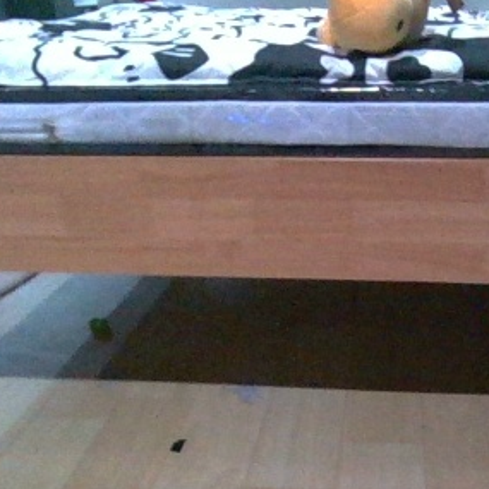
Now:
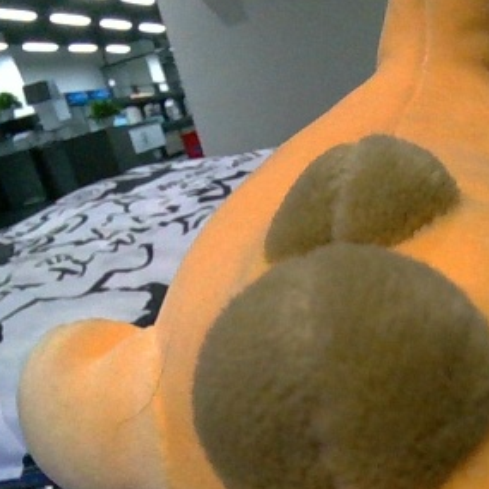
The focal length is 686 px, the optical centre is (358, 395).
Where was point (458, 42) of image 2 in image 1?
out of view
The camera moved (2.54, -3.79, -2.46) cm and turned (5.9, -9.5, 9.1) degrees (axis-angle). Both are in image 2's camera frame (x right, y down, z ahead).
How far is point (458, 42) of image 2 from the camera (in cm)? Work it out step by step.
In image 1: out of view, so can't triangulate
Depth ~ 16.8 cm
